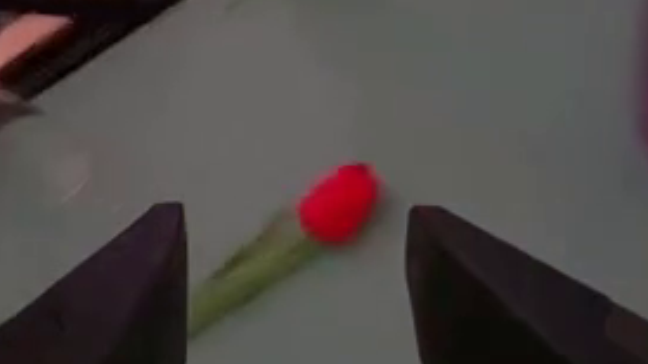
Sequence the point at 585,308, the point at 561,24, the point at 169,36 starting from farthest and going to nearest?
the point at 169,36, the point at 561,24, the point at 585,308

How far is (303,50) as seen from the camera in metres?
0.527

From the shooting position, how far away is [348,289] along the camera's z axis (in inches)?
15.87

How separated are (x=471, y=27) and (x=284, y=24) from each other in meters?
0.148

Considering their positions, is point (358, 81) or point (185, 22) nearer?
point (358, 81)

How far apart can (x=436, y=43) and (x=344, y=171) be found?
0.116 metres

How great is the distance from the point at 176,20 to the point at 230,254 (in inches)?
10.25

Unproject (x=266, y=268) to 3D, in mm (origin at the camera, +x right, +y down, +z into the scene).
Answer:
(-33, 46, 426)

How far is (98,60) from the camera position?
2.142ft

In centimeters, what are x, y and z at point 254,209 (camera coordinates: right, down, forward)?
(-4.3, 1.6, 46.7)

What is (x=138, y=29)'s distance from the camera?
0.648m

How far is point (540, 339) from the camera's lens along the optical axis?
2.95 inches

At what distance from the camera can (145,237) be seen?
0.091 m

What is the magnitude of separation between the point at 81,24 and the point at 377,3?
30.1cm

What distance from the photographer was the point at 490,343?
8.5 centimetres

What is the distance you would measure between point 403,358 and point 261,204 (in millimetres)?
138

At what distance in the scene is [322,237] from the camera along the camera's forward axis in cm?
41.0

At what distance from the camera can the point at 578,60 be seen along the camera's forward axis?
0.417 metres

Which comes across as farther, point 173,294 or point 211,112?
point 211,112

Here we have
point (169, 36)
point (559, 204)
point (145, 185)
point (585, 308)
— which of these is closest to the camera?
point (585, 308)

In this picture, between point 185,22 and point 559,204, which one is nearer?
point 559,204

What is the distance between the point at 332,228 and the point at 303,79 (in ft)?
0.464

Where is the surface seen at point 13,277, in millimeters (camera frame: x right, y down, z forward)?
(-224, 69, 538)
